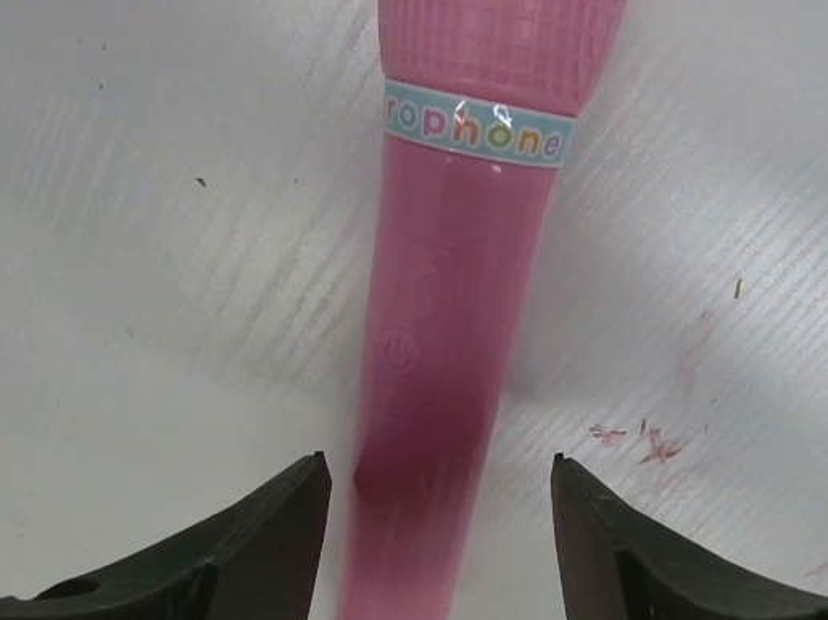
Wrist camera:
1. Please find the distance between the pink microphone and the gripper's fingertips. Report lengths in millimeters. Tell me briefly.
Distance from the fingertips to the pink microphone: 84 mm.
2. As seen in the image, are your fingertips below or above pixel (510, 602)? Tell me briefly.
The fingertips appear above pixel (510, 602) in the image.
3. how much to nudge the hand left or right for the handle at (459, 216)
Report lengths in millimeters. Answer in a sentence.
The arm's lateral step to align the jaws with the handle is 5 mm to the right.
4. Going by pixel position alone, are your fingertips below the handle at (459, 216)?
Yes.
